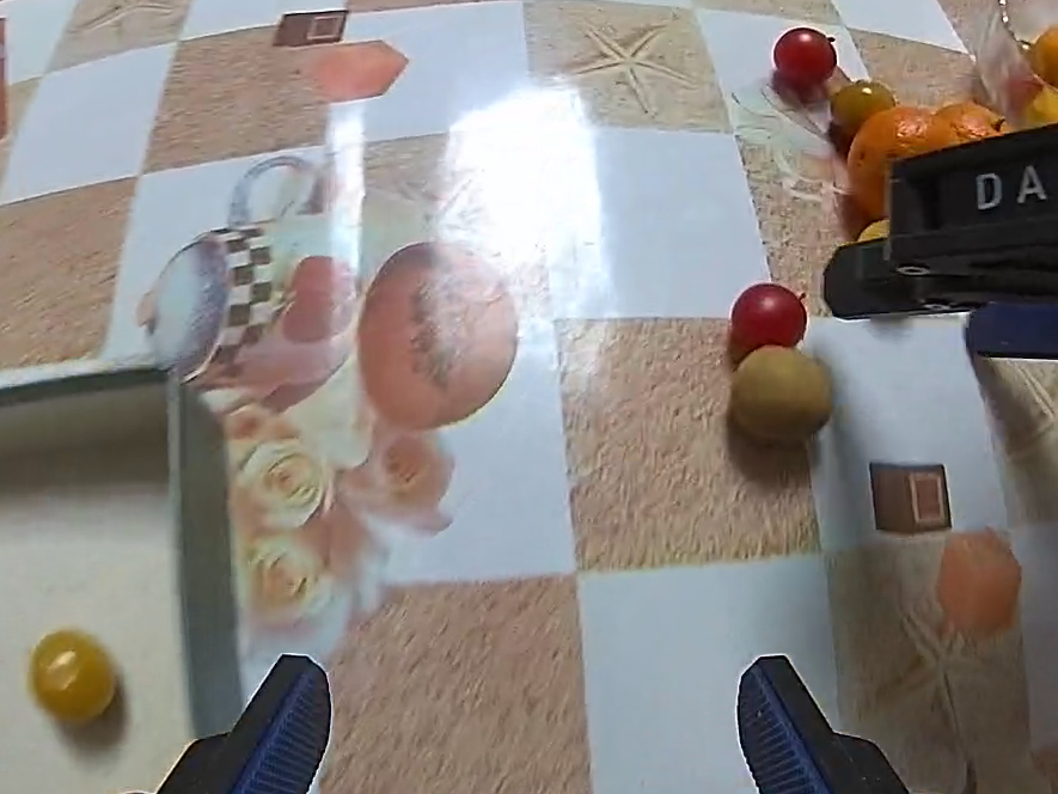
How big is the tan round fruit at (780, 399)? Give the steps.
Real size ≈ 2.3 cm
Endpoints: (774, 443), (788, 348)
Size in pixels = √((788 − 774)² + (443 − 348)²) = 96 px
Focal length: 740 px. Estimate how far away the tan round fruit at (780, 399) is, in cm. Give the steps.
Distance from the camera = focal length × real size / size in pixels = 740 × 2.3 / 96 = 17.7 cm
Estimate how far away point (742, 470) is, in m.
0.18
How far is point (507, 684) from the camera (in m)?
0.17
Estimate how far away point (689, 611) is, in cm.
17.3
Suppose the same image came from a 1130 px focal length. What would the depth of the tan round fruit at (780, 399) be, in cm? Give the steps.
Distance from the camera = focal length × real size / size in pixels = 1130 × 2.3 / 96 = 27.1 cm
